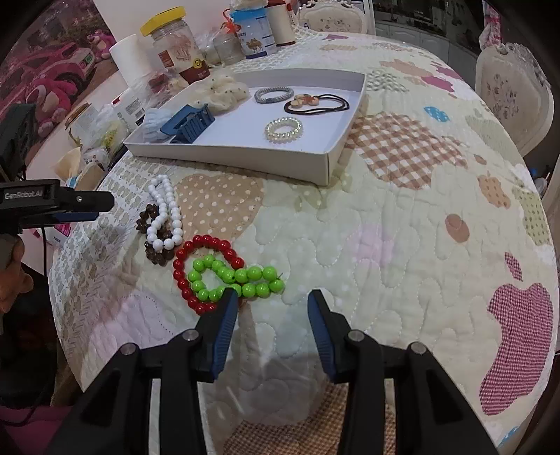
What depth would a depth sensor at the camera report for the point at (367, 336)? (Unit: inches) Leave out the unit.
2.8
What depth would a depth sensor at the camera report for the point at (440, 316)? (Unit: inches) Leave out the unit.
4.0
What depth would a depth sensor at the camera report for the point at (353, 397)? (Unit: inches) Leave out the unit.
1.9
What depth would a depth sensor at the camera report for the point at (393, 356)? (Unit: inches) Leave out the unit.
2.6
What depth would a depth sensor at the camera report for the point at (278, 116)? (Unit: inches) Leave out the unit.
9.3
